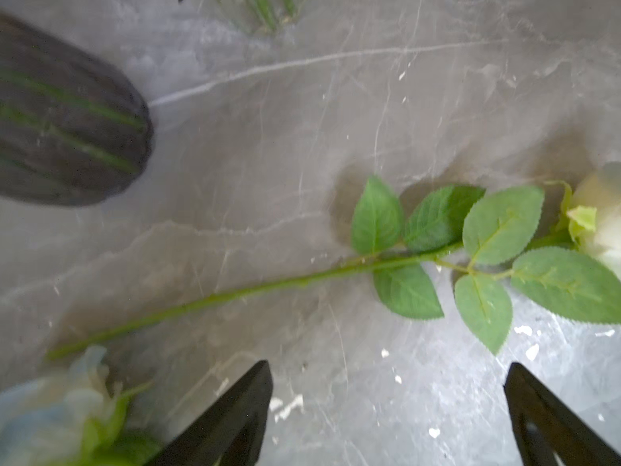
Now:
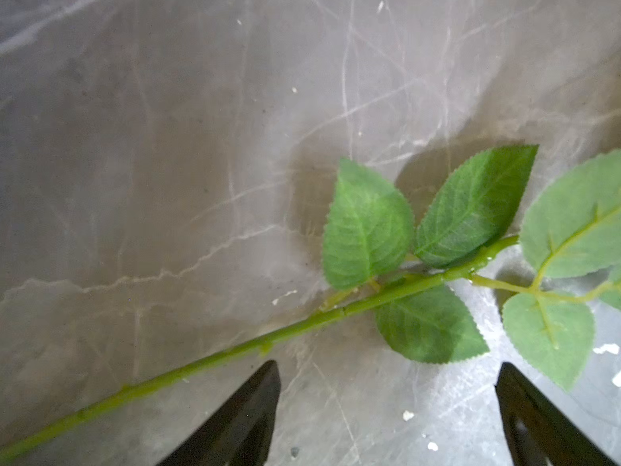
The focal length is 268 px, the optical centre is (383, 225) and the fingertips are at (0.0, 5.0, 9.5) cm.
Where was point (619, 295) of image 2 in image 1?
[522, 282]
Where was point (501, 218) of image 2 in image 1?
[457, 226]
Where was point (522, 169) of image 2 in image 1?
[473, 201]
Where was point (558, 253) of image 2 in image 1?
[483, 247]
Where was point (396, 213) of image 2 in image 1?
[394, 209]
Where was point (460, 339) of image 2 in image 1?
[425, 303]
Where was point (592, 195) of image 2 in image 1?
[495, 213]
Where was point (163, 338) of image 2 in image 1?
[238, 271]
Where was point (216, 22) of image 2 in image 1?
[310, 94]
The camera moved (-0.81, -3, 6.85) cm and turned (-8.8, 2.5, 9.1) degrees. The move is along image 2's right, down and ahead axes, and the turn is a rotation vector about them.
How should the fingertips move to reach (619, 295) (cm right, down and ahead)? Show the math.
Same point in image 1: (522, 282)
Lens distortion: small
Corrected for the turn = (522, 282) rotated by (8.8, -2.5, -9.1) degrees = (509, 219)
Disparity in x = 509 − 619 = -110 px
Pixels from centre = 509 − 383 = 126 px
Depth = (focal length × move right − pixels from centre × move ahead) ÷ disparity = (268 × (-0.81) − 126 × 6.85) ÷ (-110) = (-217.08 − 863.1) ÷ (-110) = -1080.18 ÷ (-110) = 9.8 cm
Right of the camera ≈ 8.7 cm
Down from the camera ≈ 2.4 cm
Offset = (right, down, depth) − fingertips = (8.7, 2.4, 9.8) − (0.0, 5.0, 9.5) = (8.7, -2.6, 0.3) cm
Is that point where the fingertips would close? no
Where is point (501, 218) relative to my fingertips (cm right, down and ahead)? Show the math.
Same point in image 1: (457, 226)
Lens distortion: small
Corrected for the turn = (457, 226) rotated by (8.8, -2.5, -9.1) degrees = (442, 174)
Disparity in x = 442 − 501 = -59 px
Pixels from centre = 442 − 383 = 59 px
Depth = (focal length × move right − pixels from centre × move ahead) ÷ disparity = (268 × (-0.81) − 59 × 6.85) ÷ (-59) = (-217.08 − 404.15) ÷ (-59) = -621.23 ÷ (-59) = 10.5 cm
Right of the camera = (x − centre x) × depth ÷ focal length = (501 − 383) × 10.5 ÷ 268 = 4.6 cm
Down from the camera = (y − centre y) × depth ÷ focal length = (218 − 225) × 10.5 ÷ 268 = -0.3 cm
Offset = (right, down, depth) − fingertips = (4.6, -0.3, 10.5) − (0.0, 5.0, 9.5) = (4.6, -5.3, 1.0) cm
Is that point where the fingertips would close? no
